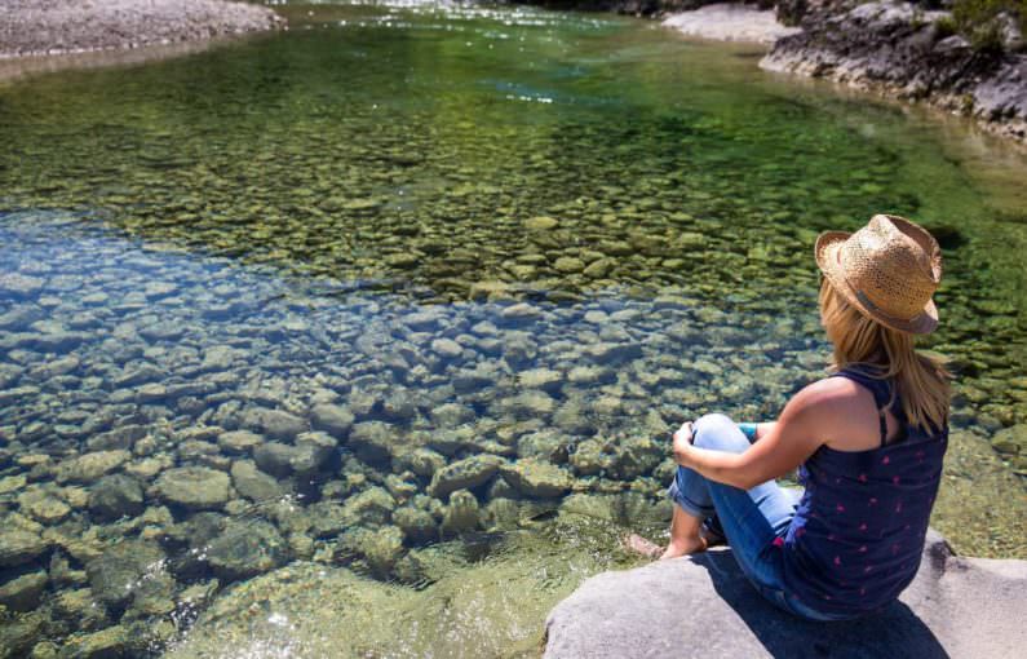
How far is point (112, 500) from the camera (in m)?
4.441
